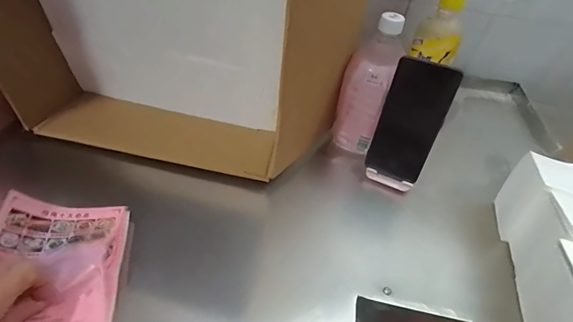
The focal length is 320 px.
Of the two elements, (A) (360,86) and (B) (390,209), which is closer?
(A) (360,86)

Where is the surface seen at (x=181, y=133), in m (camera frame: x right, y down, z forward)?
(-0.175, -0.047, 0.542)

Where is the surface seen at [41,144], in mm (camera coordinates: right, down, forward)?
(-344, -23, 454)

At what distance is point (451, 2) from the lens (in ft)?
1.430

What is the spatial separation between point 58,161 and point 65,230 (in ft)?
0.568

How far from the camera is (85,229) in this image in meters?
0.355

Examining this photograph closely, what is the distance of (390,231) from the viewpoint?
489 mm

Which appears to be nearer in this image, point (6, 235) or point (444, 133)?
point (6, 235)

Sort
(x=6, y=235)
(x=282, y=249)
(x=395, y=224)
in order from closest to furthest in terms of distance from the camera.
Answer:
(x=6, y=235) → (x=395, y=224) → (x=282, y=249)

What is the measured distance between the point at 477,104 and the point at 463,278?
37.3cm

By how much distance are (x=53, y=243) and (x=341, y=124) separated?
393 millimetres

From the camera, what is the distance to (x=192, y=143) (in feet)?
1.888

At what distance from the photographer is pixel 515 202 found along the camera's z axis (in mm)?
399

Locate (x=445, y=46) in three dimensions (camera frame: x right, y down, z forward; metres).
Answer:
(0.225, -0.162, 0.459)

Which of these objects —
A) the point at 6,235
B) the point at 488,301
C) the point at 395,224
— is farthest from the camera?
the point at 395,224

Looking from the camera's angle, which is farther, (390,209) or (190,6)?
(190,6)

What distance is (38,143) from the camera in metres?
0.453

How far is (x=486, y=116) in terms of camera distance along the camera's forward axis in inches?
24.46

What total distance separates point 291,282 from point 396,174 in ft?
0.869

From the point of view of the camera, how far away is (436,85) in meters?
0.395

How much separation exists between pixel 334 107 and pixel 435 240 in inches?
9.53

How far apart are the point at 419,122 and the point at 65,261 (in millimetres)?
428

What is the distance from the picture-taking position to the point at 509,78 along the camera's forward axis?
0.677m
